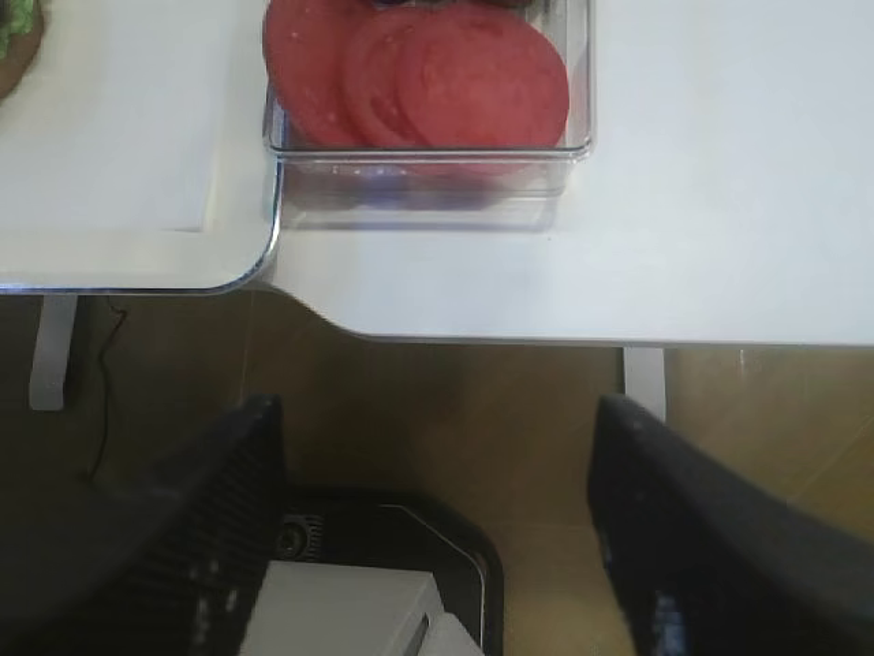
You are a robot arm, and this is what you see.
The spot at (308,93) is 4.8 cm above the tabletop.
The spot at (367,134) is 3.8 cm above the tabletop.
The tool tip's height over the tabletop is 16.8 cm.
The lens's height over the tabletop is 29.3 cm.
